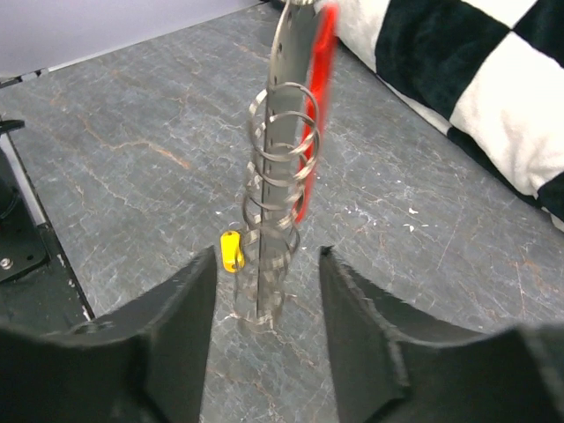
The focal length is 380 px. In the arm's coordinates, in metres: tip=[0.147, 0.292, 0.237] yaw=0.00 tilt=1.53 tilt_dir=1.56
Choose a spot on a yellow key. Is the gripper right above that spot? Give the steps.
Yellow key: pixel (233, 263)
Going straight down, the gripper lands at: (260, 388)
Offset right in the picture ≈ -0.030 m
Offset up in the picture ≈ 0.120 m
Picture right, in the arm's axes = (cos(yaw), sin(yaw)) = (cos(0.00), sin(0.00)) = (1.000, 0.000)
Picture up, in the arm's axes = (-sin(yaw), cos(yaw)) = (0.000, 1.000)
Move = offset right × picture right + offset up × picture up = -0.030 × (1.000, 0.000) + 0.120 × (0.000, 1.000) = (-0.030, 0.120) m
New position = tip + move = (0.147, 0.292) + (-0.030, 0.120) = (0.117, 0.412) m
Distance to move = √((-0.030)² + 0.120²) = 0.124 m
Lined up (within 0.02 m)? 0.124 ≥ 0.02, so no
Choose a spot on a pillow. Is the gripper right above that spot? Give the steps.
Pillow: pixel (519, 72)
Going straight down, the gripper lands at: (260, 388)
Offset right in the picture ≈ 0.273 m
Offset up in the picture ≈ 0.288 m
Picture right, in the arm's axes = (cos(yaw), sin(yaw)) = (cos(0.00), sin(0.00)) = (1.000, 0.000)
Picture up, in the arm's axes = (-sin(yaw), cos(yaw)) = (0.000, 1.000)
Move = offset right × picture right + offset up × picture up = 0.273 × (1.000, 0.000) + 0.288 × (0.000, 1.000) = (0.273, 0.288) m
New position = tip + move = (0.147, 0.292) + (0.273, 0.288) = (0.420, 0.580) m
Distance to move = √(0.273² + 0.288²) = 0.397 m
Lined up (within 0.02 m)? 0.397 ≥ 0.02, so no
